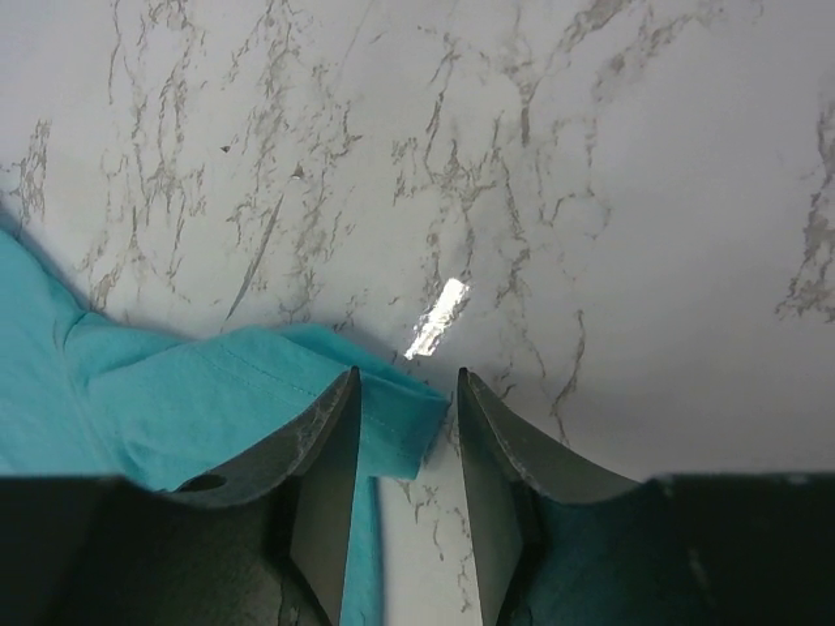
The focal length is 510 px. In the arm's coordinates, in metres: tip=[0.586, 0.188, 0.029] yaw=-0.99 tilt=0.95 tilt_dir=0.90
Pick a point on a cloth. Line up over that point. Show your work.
Cloth: at (102, 397)
Where the gripper would land: (422, 381)
Offset right in the picture ≈ -0.143 m
Offset up in the picture ≈ -0.012 m
Picture right, in the arm's axes = (cos(yaw), sin(yaw)) = (cos(-0.99), sin(-0.99)) = (0.549, -0.836)
Picture up, in the arm's axes = (-sin(yaw), cos(yaw)) = (0.836, 0.549)
Move = offset right · picture right + offset up · picture up = -0.143 · (0.549, -0.836) + (-0.012) · (0.836, 0.549) = (-0.089, 0.113) m
Goal = tip + move = (0.586, 0.188) + (-0.089, 0.113) = (0.497, 0.301) m
Distance to move = √((-0.089)² + 0.113²) = 0.144 m
Already lined up (within 0.02 m)? 0.144 ≥ 0.02, so no
